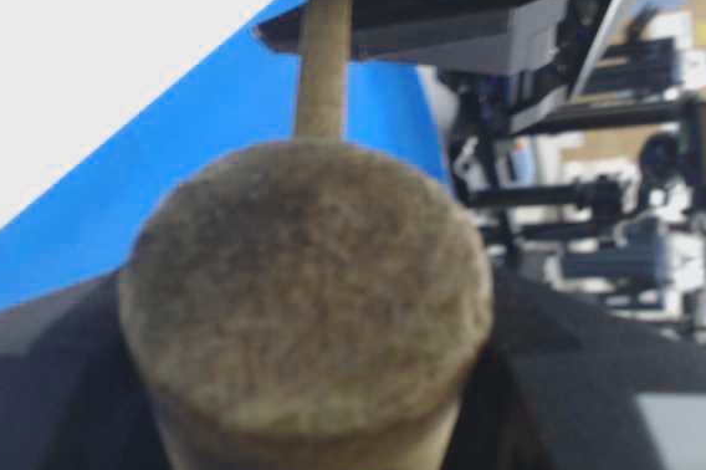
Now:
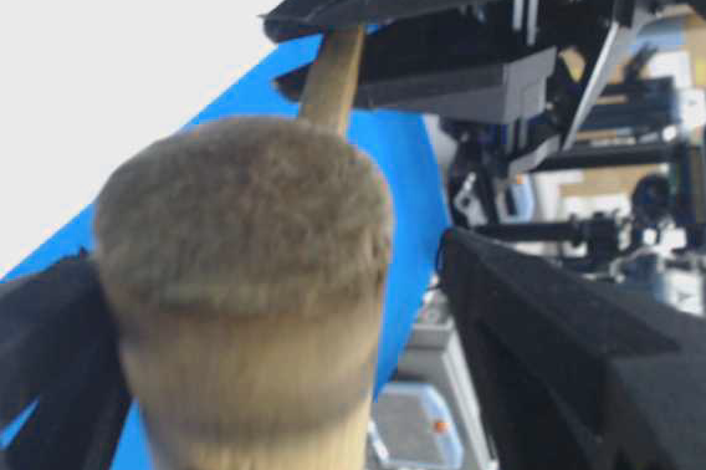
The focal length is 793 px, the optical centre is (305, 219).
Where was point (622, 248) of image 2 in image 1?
[626, 210]
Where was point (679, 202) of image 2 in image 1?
[689, 161]
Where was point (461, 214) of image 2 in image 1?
[461, 180]
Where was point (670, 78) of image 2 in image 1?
[671, 40]
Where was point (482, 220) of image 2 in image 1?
[483, 185]
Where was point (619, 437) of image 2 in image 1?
on the gripper
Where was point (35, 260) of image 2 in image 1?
[10, 232]
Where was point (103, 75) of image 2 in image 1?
[80, 34]
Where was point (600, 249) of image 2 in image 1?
[603, 212]
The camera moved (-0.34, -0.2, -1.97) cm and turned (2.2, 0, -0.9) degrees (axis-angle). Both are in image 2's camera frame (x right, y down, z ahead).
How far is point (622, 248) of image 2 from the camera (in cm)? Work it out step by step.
In image 1: (626, 210)
Lens distortion: small
With the camera's turn undone = (626, 210) rotated by (-2.2, 0, 0.9) degrees = (626, 246)
Parallax in x = 626 - 622 = 4 px, too small to triangulate
Depth by eye ≈ 76.4 cm
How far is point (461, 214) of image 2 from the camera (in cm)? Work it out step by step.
In image 1: (461, 180)
Lens distortion: small
With the camera's turn undone = (461, 180) rotated by (-2.2, 0, 0.9) degrees = (461, 213)
Parallax in y = 213 - 214 = -1 px, too small to triangulate
Depth by eye ≈ 82.6 cm
